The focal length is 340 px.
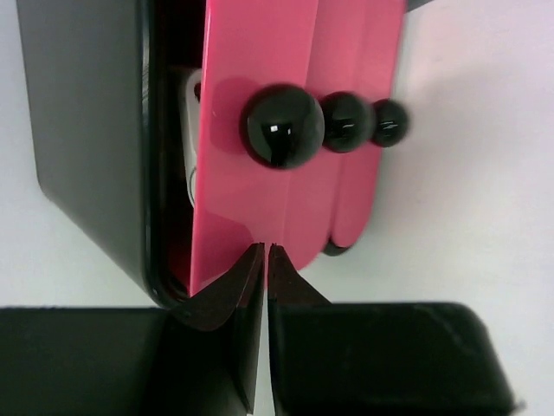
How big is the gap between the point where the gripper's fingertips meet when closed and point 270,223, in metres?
0.013

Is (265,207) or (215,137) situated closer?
(215,137)

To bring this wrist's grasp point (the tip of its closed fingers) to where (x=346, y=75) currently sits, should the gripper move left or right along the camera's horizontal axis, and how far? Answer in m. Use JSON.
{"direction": "right", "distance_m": 0.042}

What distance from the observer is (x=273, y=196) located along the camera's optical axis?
149 mm

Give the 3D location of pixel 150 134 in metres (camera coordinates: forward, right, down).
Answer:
(0.130, -0.050, -0.028)

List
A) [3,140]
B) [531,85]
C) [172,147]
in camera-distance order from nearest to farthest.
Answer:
[172,147] < [531,85] < [3,140]

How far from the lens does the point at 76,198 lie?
0.676 feet

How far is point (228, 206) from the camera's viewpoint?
0.130m

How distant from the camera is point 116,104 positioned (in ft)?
0.468

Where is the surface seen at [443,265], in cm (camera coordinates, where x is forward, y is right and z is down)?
(23.2, 11.3, 3.9)

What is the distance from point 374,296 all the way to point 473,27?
198mm

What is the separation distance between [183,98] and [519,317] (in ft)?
0.739

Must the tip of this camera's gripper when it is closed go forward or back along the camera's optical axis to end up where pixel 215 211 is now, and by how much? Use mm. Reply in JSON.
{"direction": "back", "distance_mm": 24}

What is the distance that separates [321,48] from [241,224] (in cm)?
8.9

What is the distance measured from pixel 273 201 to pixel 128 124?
6.7cm

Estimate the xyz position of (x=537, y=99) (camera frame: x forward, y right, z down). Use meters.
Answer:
(0.183, 0.140, -0.059)

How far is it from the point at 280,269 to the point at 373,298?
0.631ft

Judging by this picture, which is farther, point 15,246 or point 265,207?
point 15,246

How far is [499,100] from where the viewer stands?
0.195m

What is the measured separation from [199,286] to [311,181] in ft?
0.251

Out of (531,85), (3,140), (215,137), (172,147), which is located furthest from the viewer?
(3,140)

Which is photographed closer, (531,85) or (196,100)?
(196,100)

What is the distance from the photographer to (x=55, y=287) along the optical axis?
0.256 metres

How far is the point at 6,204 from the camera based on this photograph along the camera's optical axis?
0.237m

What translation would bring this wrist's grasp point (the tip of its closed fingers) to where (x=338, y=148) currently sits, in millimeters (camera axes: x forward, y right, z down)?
(13, 35, -47)

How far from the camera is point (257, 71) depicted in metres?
0.121

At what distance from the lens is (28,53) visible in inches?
9.18
